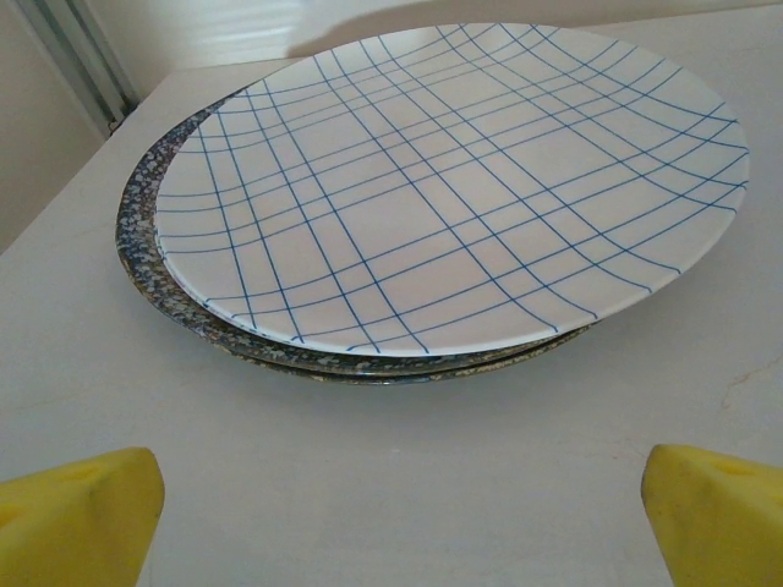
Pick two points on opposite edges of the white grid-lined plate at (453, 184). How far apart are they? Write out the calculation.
True span ~ 25.3 cm
Edges: (123, 265), (745, 141)
Apparent span = sqrt((745 - 123)**2 + (265 - 141)**2) = 634 px
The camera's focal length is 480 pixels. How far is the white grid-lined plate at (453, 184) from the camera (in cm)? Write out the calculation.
Distance = focal length * true span / apparent span = 480 * 25.3 / 634 = 19.2 cm
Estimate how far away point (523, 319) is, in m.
0.150
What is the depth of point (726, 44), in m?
0.322
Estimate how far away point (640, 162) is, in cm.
20.1
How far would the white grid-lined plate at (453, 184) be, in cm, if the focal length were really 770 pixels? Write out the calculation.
Distance = focal length * true span / apparent span = 770 * 25.3 / 634 = 30.7 cm
